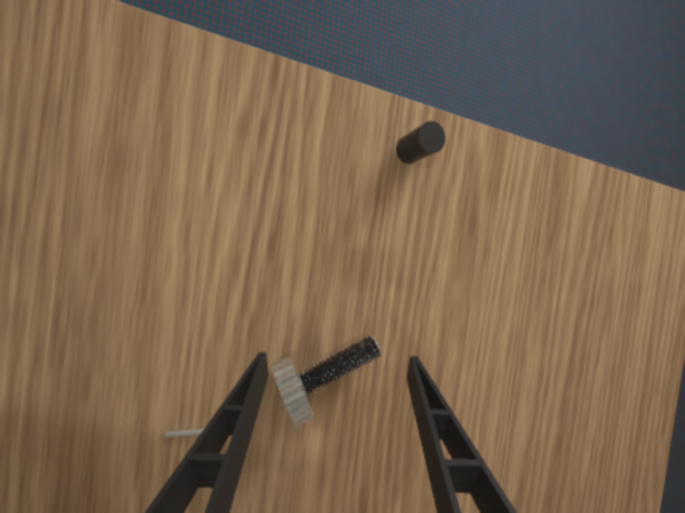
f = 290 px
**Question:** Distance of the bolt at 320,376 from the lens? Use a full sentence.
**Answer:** In this image, the depth of the bolt at 320,376 is roughly 21.9 cm.

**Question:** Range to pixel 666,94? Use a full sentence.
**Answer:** Pixel 666,94 has a depth from the camera of 135.0 cm.

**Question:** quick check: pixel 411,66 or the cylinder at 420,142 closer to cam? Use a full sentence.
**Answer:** Comparing how far pixel 411,66 and the cylinder at 420,142 are from the camera, the nearer is the cylinder at 420,142.

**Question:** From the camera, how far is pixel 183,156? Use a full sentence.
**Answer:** The distance between the lens and pixel 183,156 is 20.7 cm.

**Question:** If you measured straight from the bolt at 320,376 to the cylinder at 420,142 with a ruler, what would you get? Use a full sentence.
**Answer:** The straight-line distance between the bolt at 320,376 and the cylinder at 420,142 is 19.5 cm.

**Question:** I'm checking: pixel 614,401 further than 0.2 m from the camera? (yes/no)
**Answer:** Yes.

